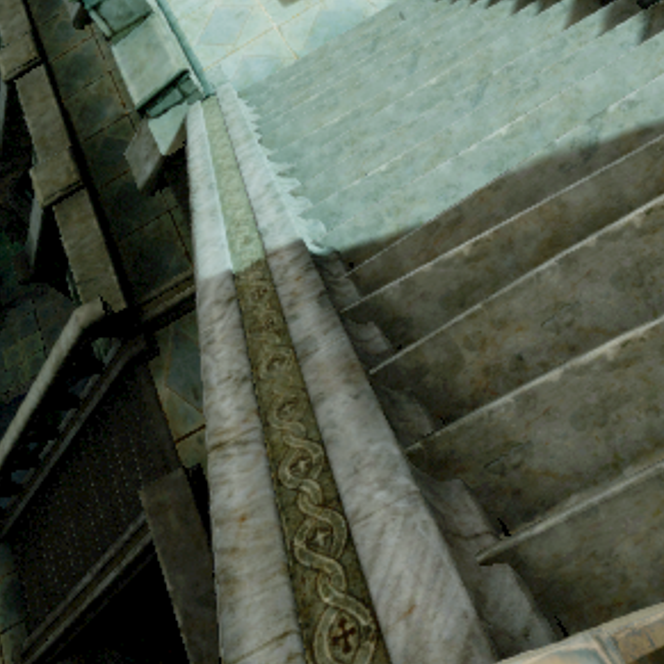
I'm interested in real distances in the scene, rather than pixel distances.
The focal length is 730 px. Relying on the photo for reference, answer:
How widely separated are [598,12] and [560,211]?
6.28 ft

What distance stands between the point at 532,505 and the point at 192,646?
859 centimetres

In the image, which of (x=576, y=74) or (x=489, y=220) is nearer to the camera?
(x=489, y=220)

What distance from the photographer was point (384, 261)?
10.1 ft

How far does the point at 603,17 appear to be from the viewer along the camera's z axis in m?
3.94

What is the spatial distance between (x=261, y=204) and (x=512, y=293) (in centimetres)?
175

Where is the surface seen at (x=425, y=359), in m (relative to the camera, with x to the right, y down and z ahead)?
(0.28, 0.07, 2.41)

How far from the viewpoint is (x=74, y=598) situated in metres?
13.4

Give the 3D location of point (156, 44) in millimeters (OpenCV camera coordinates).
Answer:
(-1739, -2847, 6711)

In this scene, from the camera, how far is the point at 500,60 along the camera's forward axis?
428cm

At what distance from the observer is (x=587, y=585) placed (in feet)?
5.73

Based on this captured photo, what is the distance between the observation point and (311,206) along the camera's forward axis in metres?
3.92

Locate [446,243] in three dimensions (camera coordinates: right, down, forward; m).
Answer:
(0.45, -0.38, 3.03)

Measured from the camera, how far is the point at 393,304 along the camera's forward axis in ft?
9.08

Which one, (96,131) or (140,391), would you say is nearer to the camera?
(140,391)

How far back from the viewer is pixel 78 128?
540 inches

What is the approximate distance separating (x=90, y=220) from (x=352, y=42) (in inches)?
285

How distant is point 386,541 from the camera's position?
5.74 ft

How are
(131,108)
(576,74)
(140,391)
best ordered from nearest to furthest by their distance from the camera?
(576,74), (140,391), (131,108)

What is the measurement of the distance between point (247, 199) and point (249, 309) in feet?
4.08

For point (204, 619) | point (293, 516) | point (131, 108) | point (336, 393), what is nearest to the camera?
point (293, 516)

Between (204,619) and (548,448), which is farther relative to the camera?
(204,619)

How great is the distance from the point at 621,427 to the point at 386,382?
69 centimetres
